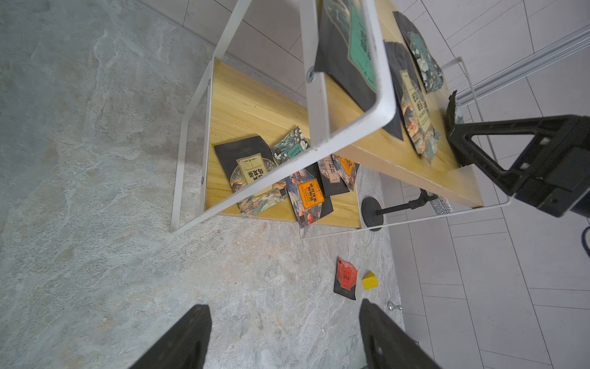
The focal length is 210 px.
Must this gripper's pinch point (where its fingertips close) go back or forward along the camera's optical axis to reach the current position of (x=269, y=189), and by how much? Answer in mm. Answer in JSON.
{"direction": "forward", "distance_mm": 170}

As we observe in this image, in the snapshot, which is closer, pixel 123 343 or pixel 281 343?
pixel 123 343

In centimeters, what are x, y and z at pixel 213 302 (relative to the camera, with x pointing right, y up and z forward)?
(-12.2, -16.9, 34.6)

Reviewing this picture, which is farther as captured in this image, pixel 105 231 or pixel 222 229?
pixel 222 229

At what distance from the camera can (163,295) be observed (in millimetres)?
307

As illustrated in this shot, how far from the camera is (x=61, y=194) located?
0.267 meters

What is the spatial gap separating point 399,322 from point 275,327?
485 millimetres

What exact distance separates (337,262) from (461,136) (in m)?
0.398

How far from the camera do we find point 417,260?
2.370 feet

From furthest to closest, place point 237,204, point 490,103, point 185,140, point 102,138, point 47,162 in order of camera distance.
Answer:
1. point 490,103
2. point 185,140
3. point 102,138
4. point 47,162
5. point 237,204

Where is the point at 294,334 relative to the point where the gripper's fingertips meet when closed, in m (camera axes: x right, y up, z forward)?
(0.017, -0.220, 0.328)

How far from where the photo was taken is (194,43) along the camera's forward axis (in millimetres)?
440

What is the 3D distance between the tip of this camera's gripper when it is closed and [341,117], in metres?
0.089

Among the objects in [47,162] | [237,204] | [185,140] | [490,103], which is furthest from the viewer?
[490,103]

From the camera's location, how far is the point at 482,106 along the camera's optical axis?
64.1 centimetres

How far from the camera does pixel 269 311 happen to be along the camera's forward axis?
40.1 cm

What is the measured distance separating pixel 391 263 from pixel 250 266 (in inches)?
21.35

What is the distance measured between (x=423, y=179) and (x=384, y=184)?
0.750 meters

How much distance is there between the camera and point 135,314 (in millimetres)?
282

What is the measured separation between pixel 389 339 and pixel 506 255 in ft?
2.515

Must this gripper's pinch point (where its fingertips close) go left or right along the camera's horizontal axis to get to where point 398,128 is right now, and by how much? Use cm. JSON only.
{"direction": "right", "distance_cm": 7.2}

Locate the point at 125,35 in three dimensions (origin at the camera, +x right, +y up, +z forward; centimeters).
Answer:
(-28.2, 26.0, 36.1)

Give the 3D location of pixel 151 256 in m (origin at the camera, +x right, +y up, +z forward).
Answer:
(-0.203, -0.088, 0.309)

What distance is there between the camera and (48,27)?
298mm

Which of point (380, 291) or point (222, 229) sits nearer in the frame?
point (222, 229)

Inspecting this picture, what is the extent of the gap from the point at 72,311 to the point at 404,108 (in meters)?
0.405

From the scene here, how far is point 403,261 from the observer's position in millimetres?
752
